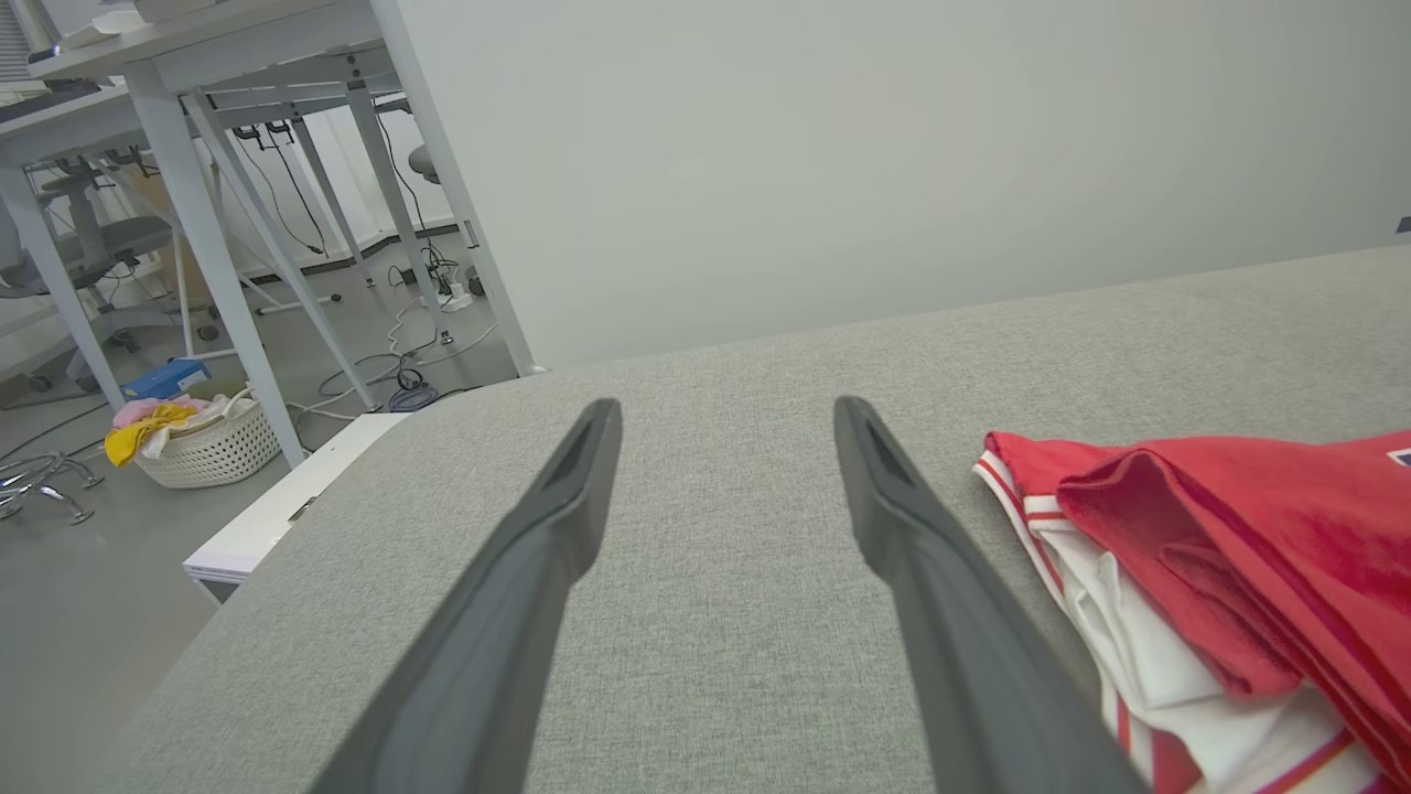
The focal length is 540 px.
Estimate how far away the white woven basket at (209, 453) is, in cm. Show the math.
True size ≈ 13.3 cm
Edge pixels: (196, 429), (226, 483)
Apparent size = √((226 − 196)² + (483 − 429)²) = 62 px
Depth = focal length × true size / apparent size = 540 × 13.3 / 62 = 115.8 cm
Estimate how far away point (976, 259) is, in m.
0.65
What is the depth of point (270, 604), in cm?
30.7
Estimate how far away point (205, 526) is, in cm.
105.0
